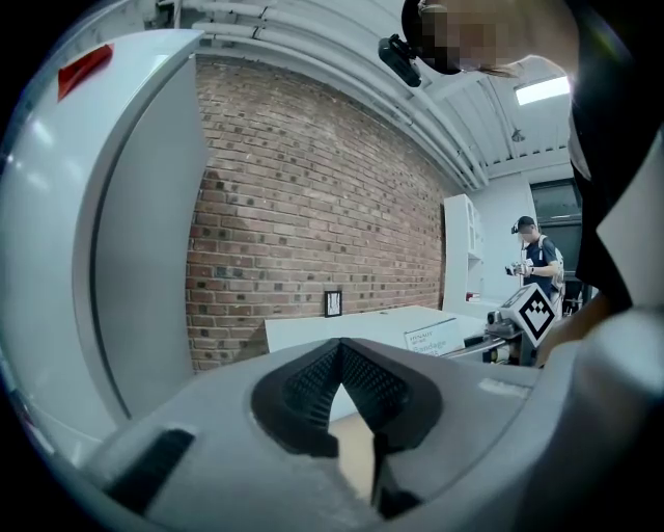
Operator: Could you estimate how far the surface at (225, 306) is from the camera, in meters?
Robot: 0.633 m
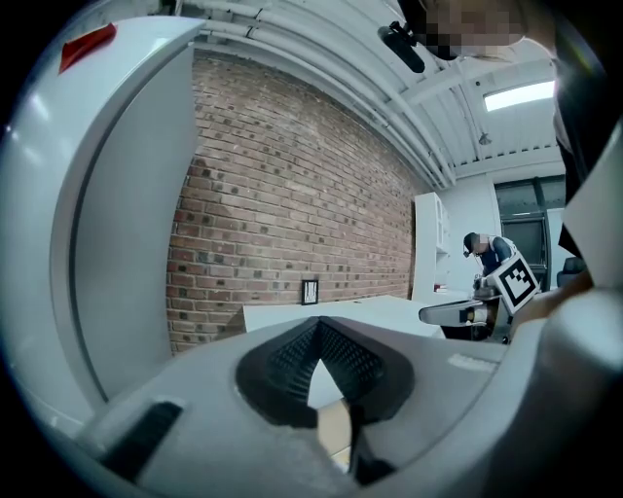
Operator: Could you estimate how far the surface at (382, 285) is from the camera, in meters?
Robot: 1.284 m
